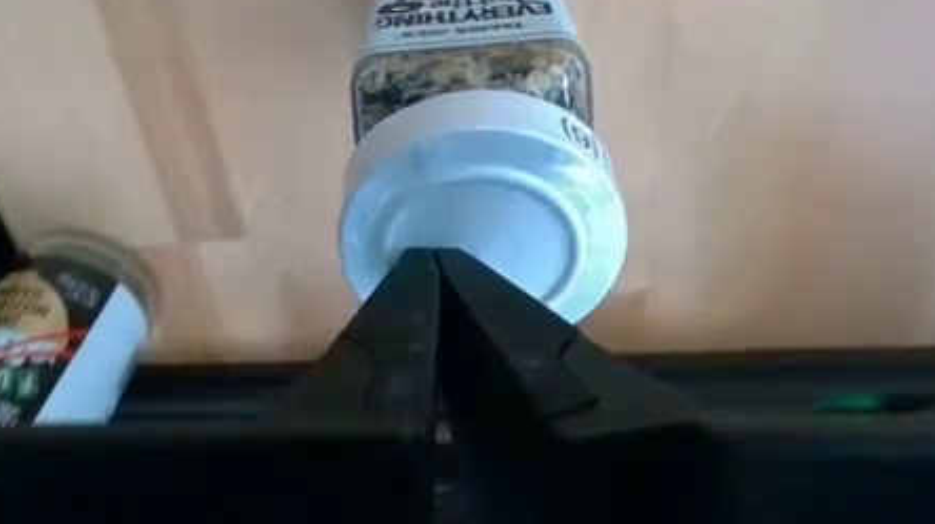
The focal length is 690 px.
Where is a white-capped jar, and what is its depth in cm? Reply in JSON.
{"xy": [479, 104], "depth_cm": 10.2}
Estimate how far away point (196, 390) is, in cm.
25.8
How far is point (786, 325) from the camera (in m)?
0.24
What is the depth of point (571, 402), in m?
0.06
